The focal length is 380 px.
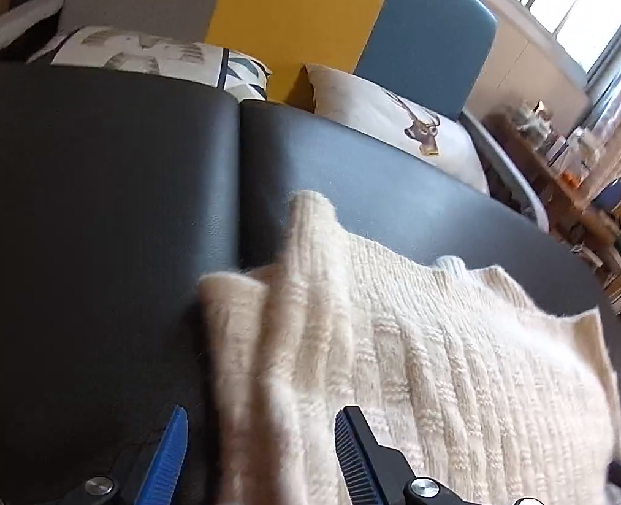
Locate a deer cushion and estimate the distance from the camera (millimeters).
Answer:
(401, 127), 829 millimeters

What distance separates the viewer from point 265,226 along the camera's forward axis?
0.29 metres

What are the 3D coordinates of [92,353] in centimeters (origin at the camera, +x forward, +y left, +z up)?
(16.3, 11.0, -4.9)

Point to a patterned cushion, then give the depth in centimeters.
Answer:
[160, 51], 61.4 centimeters

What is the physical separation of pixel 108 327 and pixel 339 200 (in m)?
0.24

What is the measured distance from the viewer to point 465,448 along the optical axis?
192 mm

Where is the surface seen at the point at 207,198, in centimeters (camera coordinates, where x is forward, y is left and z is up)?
(27.7, 7.6, 4.2)

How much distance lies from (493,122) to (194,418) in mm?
1623

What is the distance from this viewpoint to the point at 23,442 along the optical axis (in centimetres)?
11.7

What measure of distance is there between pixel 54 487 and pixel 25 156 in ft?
0.80

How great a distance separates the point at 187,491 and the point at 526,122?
1579 millimetres

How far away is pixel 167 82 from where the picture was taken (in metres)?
0.38

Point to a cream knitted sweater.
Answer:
[414,373]

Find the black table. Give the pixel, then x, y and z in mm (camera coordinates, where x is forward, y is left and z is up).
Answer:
(15, 251), at (176, 175, 8)

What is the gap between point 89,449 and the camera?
0.433 feet

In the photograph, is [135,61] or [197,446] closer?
[197,446]

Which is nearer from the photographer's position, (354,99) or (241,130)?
(241,130)

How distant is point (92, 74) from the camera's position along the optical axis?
343 mm

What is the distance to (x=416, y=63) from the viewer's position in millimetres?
932

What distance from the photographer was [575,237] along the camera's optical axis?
1.30 metres

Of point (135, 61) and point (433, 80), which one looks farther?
point (433, 80)
